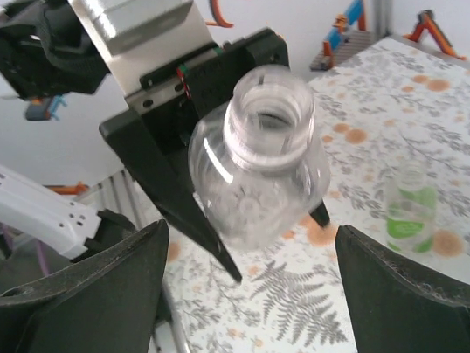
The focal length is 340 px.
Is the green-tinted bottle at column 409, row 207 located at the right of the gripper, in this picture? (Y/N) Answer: Y
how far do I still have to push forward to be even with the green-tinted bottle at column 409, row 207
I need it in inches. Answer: Roughly 6.2 inches.
